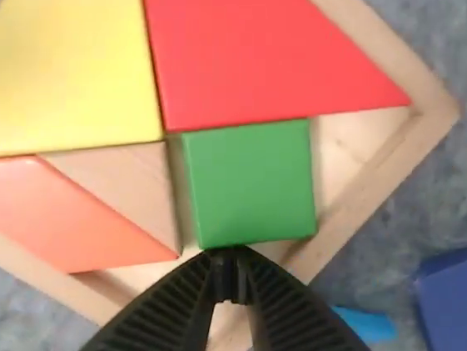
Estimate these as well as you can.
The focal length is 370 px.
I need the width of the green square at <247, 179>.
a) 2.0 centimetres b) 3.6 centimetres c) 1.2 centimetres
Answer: b
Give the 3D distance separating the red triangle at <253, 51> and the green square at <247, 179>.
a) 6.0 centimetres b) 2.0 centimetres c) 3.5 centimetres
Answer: c
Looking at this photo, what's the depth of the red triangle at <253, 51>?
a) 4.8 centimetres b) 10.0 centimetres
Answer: b
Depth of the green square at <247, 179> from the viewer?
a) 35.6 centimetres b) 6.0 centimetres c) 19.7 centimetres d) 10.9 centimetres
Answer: d
